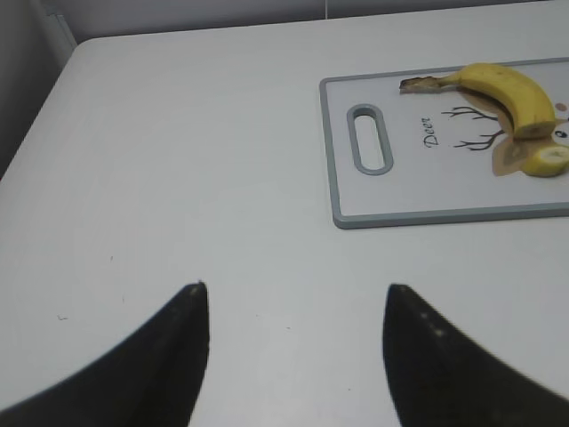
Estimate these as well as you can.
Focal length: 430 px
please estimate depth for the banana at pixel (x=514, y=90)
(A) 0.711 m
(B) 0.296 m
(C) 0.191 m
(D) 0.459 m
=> D
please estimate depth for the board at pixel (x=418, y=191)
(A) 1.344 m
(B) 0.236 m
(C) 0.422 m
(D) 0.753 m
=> C
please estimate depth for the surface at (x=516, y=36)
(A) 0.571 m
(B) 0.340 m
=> A
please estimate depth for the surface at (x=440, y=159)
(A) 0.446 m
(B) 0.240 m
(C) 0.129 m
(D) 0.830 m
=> A
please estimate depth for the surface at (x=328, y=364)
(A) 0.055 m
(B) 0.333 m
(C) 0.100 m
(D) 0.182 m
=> B
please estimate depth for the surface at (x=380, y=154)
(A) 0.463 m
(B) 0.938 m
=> A
